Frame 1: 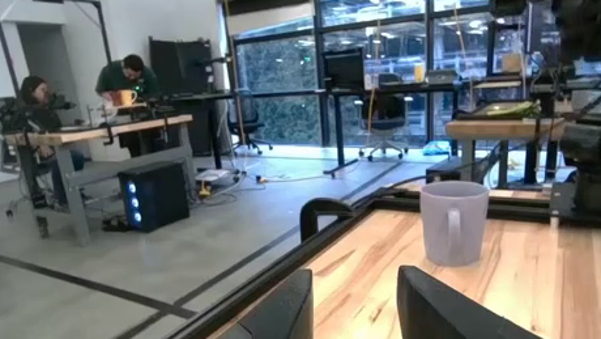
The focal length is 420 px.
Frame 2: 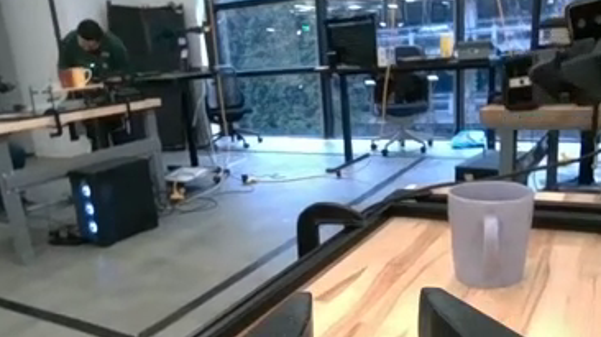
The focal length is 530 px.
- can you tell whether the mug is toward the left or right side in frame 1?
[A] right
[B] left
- [A] right
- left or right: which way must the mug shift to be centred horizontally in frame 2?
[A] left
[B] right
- [A] left
